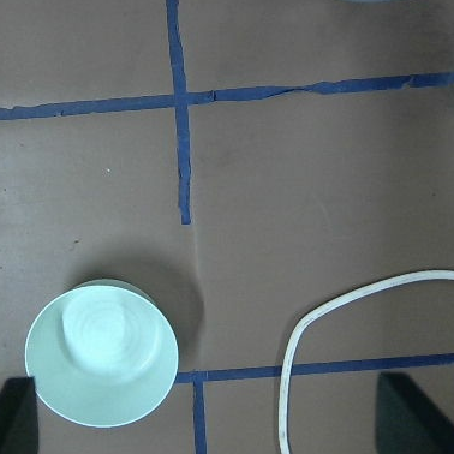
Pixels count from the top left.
[INFO] gripper tip distance to the mint-green bowl located at (102, 352): 13.0 in
